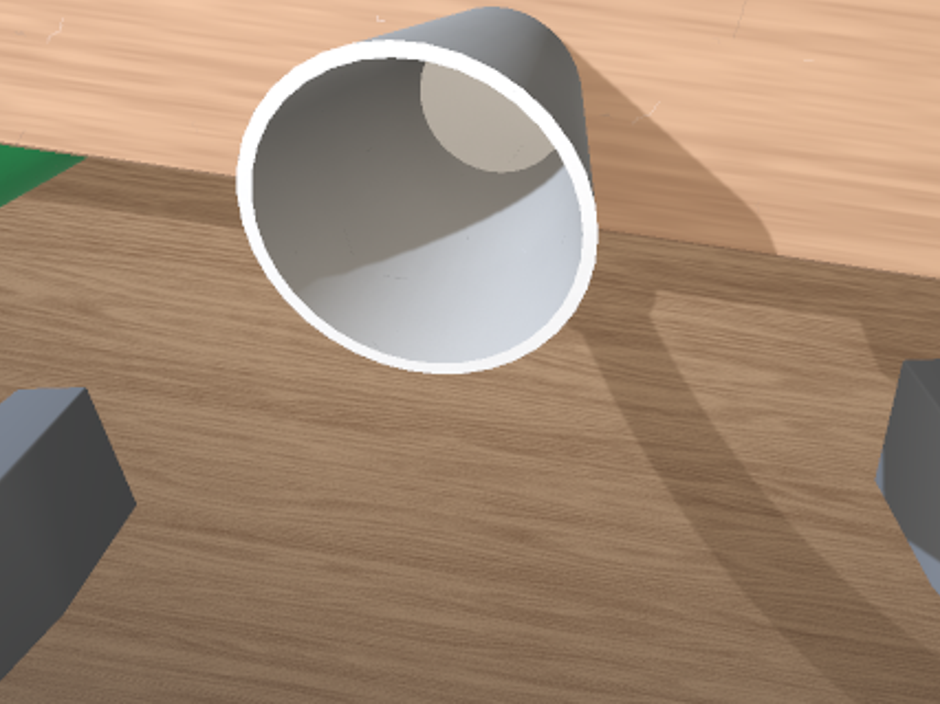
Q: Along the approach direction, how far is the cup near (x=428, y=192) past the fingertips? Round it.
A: 12 centimetres
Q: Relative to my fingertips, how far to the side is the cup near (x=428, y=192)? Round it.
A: left by 3 centimetres
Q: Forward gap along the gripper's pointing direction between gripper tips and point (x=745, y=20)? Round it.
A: 14 centimetres
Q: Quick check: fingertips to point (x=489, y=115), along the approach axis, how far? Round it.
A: 14 centimetres
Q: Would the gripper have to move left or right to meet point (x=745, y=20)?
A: right
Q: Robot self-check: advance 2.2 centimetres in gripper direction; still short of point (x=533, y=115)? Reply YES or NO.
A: YES
